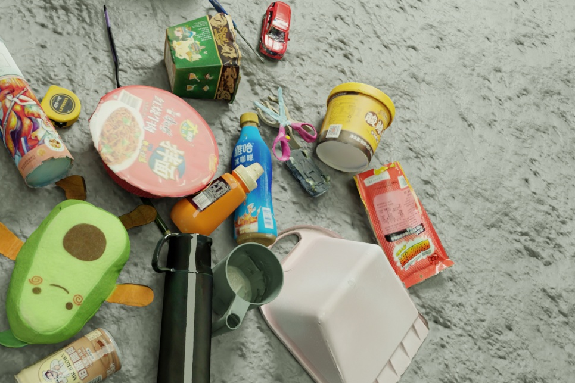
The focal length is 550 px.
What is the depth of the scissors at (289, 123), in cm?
91.1
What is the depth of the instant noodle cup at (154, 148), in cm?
79.3
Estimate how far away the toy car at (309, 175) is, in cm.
91.1
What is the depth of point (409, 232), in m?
0.892
